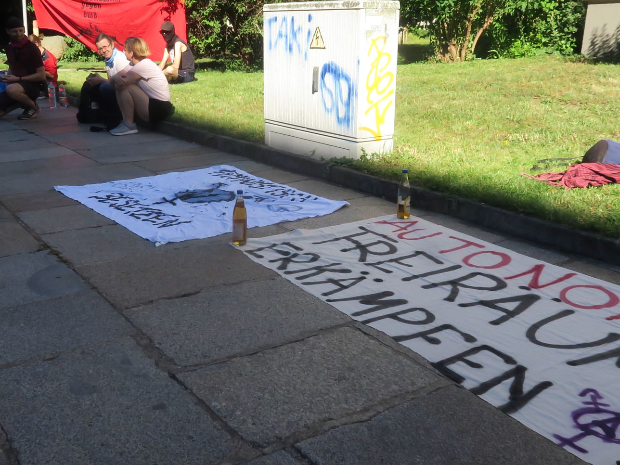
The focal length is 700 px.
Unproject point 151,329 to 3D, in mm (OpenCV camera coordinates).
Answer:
(-895, 552, 3904)

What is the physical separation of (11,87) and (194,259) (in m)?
7.56

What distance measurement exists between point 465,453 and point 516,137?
19.2 feet

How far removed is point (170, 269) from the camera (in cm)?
487

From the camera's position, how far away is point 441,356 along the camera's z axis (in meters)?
3.70

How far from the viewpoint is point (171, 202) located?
651 centimetres

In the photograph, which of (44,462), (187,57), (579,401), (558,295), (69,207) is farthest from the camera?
(187,57)

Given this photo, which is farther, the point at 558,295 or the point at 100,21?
the point at 100,21

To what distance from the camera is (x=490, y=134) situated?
27.5 feet

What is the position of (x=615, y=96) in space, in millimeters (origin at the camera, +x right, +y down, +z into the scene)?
(4234, -1899, 9873)

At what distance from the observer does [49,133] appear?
33.2 ft

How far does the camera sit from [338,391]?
3.33 meters

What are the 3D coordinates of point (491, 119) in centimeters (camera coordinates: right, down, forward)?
(233, -145, 907)

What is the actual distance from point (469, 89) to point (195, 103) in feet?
14.5

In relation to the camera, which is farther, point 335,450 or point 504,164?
point 504,164

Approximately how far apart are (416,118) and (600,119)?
2.25 m

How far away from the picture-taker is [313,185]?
23.9 ft

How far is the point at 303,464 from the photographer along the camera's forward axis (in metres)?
2.80

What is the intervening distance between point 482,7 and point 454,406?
13.1 m

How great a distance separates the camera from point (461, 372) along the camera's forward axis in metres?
3.55

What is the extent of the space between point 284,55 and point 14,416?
6.00 meters

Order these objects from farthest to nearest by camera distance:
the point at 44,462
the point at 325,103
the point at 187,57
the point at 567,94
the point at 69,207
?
the point at 187,57, the point at 567,94, the point at 325,103, the point at 69,207, the point at 44,462
